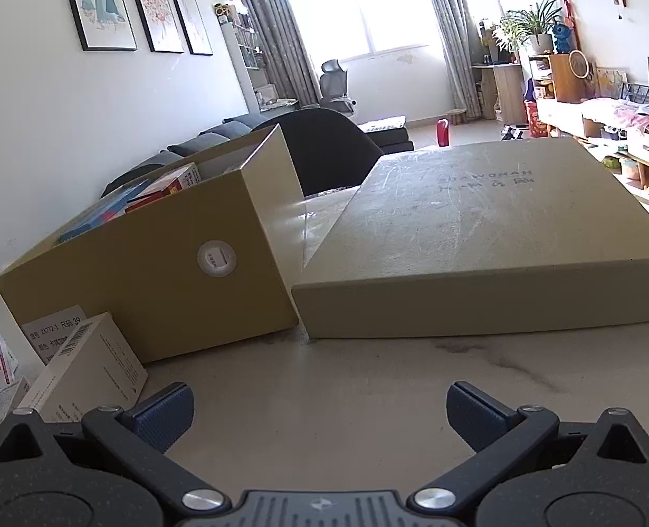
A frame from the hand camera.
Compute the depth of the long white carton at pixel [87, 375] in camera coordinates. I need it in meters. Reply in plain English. Relative to the camera, the long white carton at pixel [87, 375] sits at a depth of 0.204 m.
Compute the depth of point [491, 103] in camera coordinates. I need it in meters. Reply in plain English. Relative to the camera, point [491, 103] sits at a depth of 4.114 m.
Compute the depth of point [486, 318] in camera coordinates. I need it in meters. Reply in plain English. Relative to the camera, point [486, 318] sits at a depth of 0.207 m.
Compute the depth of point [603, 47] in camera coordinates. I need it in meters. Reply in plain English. Relative to the camera, point [603, 47] sits at a depth of 1.967 m.
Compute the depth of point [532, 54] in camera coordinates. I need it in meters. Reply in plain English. Relative to the camera, point [532, 54] sits at a depth of 2.660 m.
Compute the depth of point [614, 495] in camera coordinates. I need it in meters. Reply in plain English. Relative to the camera, point [614, 495] sits at a depth of 0.046 m.
